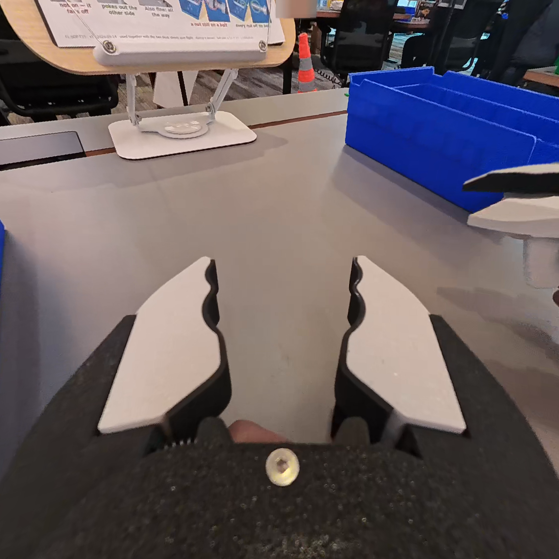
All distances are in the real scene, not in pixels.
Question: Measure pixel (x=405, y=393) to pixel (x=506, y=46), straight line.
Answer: 250.5 cm

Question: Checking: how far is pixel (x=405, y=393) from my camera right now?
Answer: 6.5 cm

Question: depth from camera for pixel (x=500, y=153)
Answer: 29.1 cm

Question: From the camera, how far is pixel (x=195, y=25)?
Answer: 34.2 cm

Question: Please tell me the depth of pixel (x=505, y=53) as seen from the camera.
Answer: 161.3 cm

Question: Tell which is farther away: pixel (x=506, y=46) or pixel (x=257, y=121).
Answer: pixel (x=506, y=46)

